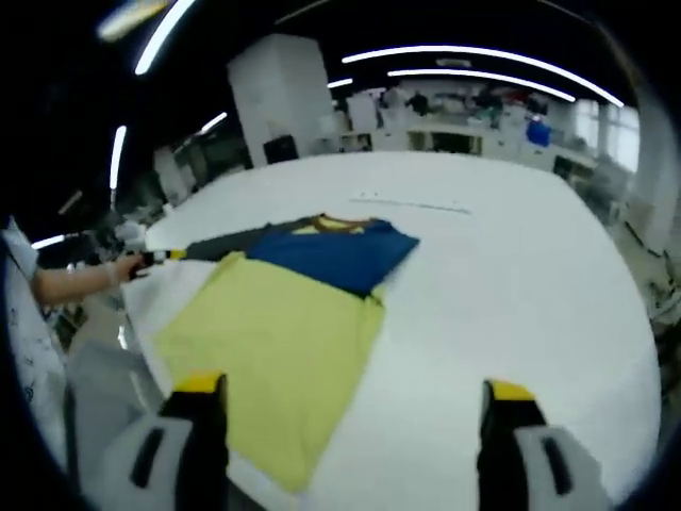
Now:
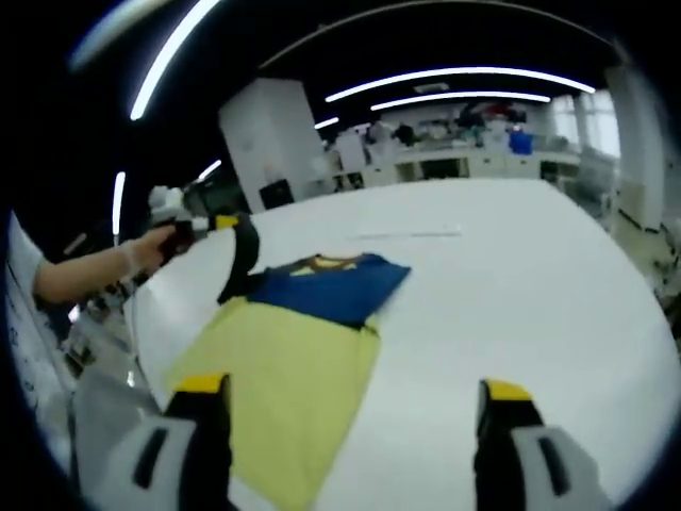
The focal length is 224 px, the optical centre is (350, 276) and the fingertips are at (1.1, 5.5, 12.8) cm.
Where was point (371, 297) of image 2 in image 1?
[377, 266]
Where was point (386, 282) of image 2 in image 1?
[394, 252]
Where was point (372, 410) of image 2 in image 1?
[374, 385]
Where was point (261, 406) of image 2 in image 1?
[256, 372]
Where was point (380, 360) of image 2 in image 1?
[384, 333]
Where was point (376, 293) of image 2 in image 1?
[382, 262]
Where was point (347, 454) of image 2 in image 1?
[346, 429]
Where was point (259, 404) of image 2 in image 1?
[254, 370]
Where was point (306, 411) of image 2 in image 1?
[305, 381]
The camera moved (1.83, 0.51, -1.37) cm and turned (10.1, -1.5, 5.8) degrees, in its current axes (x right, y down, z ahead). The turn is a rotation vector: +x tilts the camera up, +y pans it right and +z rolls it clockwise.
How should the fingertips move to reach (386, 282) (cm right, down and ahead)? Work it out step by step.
Match in image 1: (394, 252)
Lens distortion: small
Corrected for the turn = (394, 252) rotated by (-10.1, 1.5, -5.8) degrees = (399, 287)
Parallax in x = 399 - 386 = 13 px
Pixels from centre = 399 - 350 = 49 px
Depth = (focal length * move right - pixels from centre * move ahead) / parallax = (224 * 1.83 - 49 * (-1.37)) / 13 = (409.92 - (-67.13)) / 13 = 477.05 / 13 = 36.7 cm
Right of the camera ≈ 6.0 cm
Down from the camera ≈ 1.1 cm
Offset = (right, down, depth) - fingertips = (6.0, 1.1, 36.7) - (1.1, 5.5, 12.8) = (4.9, -4.4, 23.9) cm
Between the fingers? no
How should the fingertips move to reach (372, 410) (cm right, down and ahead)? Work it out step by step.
Match in image 1: (374, 385)
Lens distortion: too large to triangulate
Depth by eye ≈ 19.4 cm
Right of the camera ≈ 2.2 cm
Down from the camera ≈ 13.4 cm
Offset = (right, down, depth) - fingertips = (2.2, 13.4, 19.4) - (1.1, 5.5, 12.8) = (1.1, 7.9, 6.6) cm
Between the fingers? no
